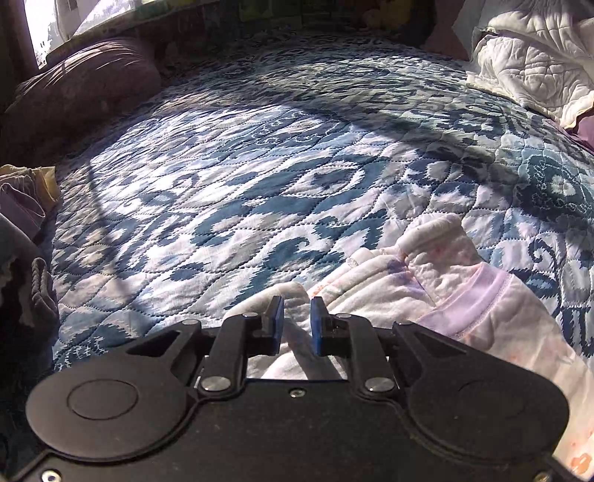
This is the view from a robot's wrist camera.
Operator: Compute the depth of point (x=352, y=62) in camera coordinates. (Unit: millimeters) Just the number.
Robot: 724
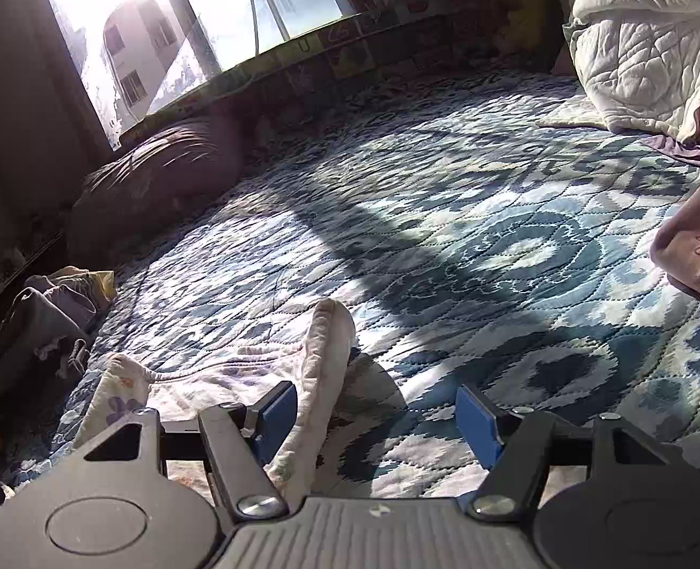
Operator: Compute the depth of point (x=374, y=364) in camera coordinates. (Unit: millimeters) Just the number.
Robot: 309
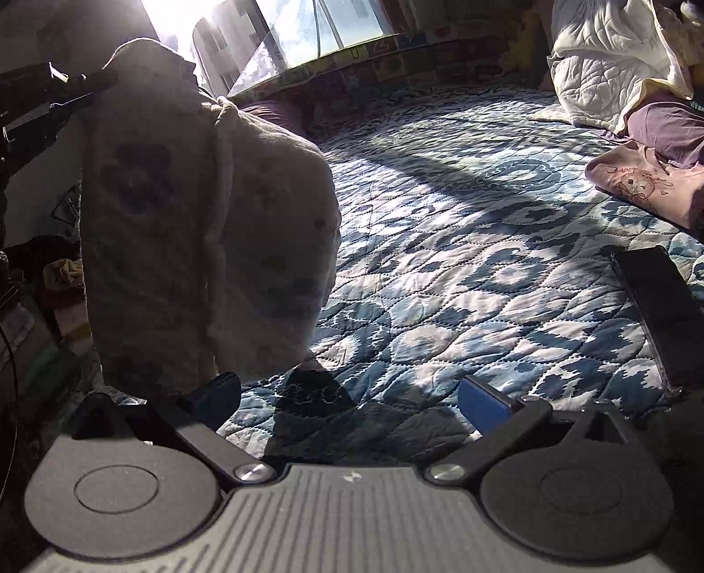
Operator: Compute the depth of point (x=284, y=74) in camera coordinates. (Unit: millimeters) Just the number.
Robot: 1564
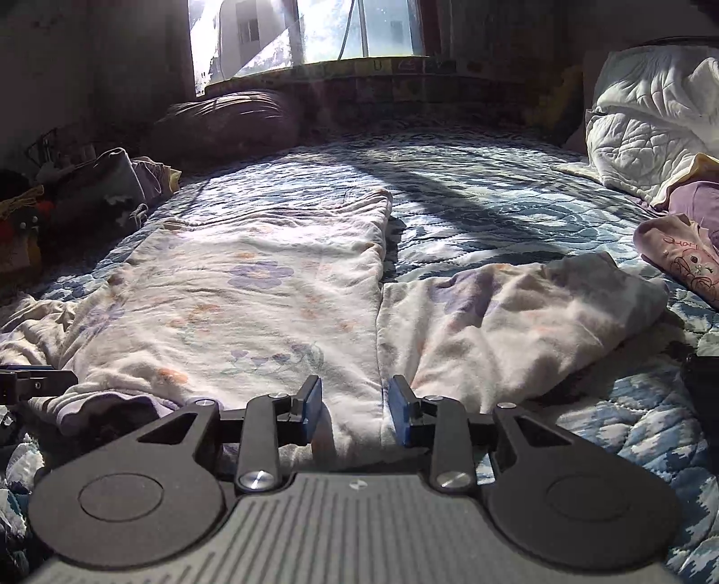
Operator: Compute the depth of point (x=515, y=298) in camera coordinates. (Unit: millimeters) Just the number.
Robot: 196
